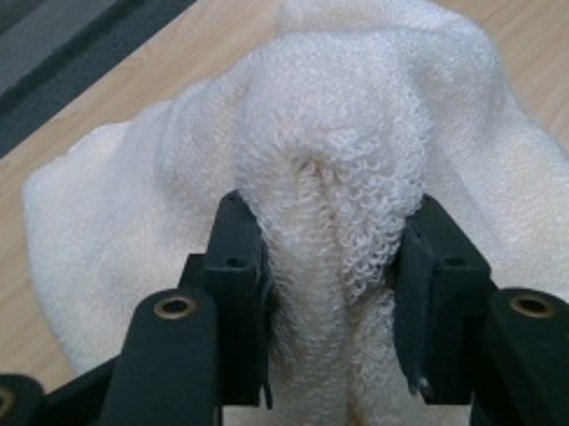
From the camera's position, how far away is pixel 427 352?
79 mm

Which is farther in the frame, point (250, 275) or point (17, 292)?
point (17, 292)

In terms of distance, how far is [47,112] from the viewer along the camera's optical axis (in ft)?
4.38

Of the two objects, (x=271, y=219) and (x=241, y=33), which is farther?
(x=241, y=33)

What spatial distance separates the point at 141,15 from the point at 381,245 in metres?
1.49

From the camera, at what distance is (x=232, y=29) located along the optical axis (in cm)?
50.4

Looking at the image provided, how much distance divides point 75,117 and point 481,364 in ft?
1.64

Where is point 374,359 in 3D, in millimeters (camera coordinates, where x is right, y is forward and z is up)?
(17, 97, -28)

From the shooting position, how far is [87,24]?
139.1cm

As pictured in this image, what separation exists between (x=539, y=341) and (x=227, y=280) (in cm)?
4.3

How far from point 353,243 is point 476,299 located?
0.84 inches

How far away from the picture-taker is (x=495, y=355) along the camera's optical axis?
6.9cm

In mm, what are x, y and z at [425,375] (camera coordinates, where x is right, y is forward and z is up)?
(22, 80, -25)

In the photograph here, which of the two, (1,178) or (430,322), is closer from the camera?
(430,322)

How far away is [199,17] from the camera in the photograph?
20.44 inches

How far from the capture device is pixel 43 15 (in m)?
1.44

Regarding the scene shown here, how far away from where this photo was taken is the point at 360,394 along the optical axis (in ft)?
0.33

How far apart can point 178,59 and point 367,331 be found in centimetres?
46.0

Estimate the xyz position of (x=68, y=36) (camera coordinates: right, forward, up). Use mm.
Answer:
(-605, 1387, 497)

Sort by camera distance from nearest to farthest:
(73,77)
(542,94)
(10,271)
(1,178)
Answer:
(542,94) < (10,271) < (1,178) < (73,77)

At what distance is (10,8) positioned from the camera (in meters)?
1.49

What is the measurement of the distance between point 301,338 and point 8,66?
1581 millimetres

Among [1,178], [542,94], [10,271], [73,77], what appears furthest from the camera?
[73,77]
